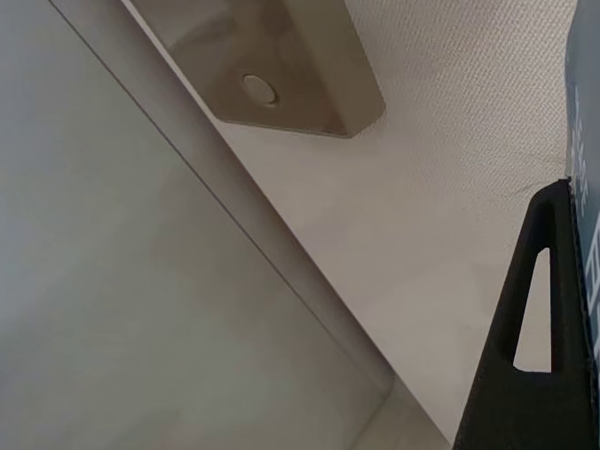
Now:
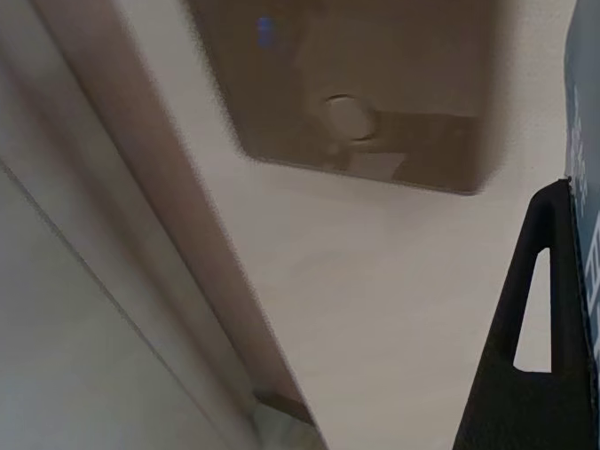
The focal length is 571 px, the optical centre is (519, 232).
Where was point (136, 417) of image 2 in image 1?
[279, 342]
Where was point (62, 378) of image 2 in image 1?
[221, 307]
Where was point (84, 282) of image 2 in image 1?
[231, 234]
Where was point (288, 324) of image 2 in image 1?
[316, 254]
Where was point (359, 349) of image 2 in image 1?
[366, 274]
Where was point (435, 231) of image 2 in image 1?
[371, 175]
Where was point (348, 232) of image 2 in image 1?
[321, 179]
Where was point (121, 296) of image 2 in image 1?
[260, 245]
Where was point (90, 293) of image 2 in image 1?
[236, 242]
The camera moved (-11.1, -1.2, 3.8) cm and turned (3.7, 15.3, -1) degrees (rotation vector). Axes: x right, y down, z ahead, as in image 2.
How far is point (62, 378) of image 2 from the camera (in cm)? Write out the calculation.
In image 1: (221, 307)
Lens distortion: too large to triangulate
Depth by eye ~ 53.9 cm
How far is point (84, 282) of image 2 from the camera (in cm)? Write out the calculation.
In image 1: (231, 234)
Lens distortion: small
Corrected for the turn = (231, 234) rotated by (-3.7, -15.3, 1) degrees = (2, 268)
Disparity in x = 2 - 84 = -82 px
Pixels from centre = 2 - 519 = -517 px
Depth = (focal length * move right - pixels from centre * move ahead) / disparity = (571 * (-11.1) - (-517) * 3.8) / (-82) = (-6338.1 - (-1964.6)) / (-82) = -4373.5 / (-82) = 53.3 cm
